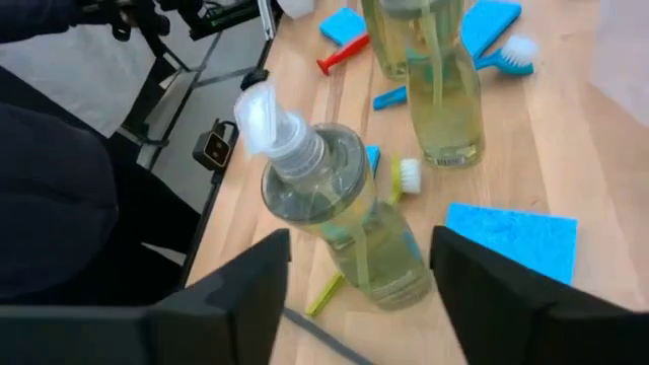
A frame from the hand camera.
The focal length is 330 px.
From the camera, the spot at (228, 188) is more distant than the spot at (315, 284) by 5.6 inches.
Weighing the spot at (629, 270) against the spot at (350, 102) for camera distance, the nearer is the spot at (629, 270).
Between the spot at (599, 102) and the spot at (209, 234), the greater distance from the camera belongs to the spot at (209, 234).
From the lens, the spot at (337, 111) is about 19.0 inches away.
